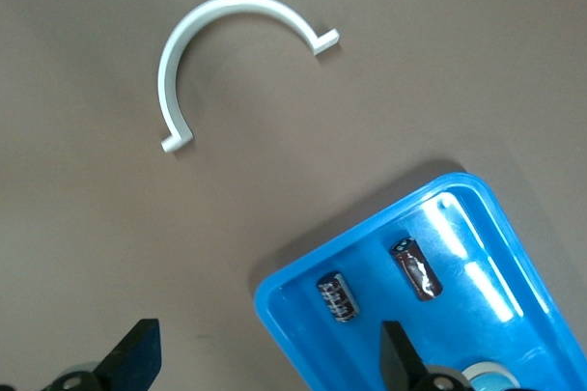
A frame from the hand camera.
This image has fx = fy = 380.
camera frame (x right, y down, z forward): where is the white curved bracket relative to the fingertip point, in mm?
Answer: -54, -238, 175
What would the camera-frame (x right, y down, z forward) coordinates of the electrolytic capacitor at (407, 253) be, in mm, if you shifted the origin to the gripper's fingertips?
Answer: 123, -8, 206
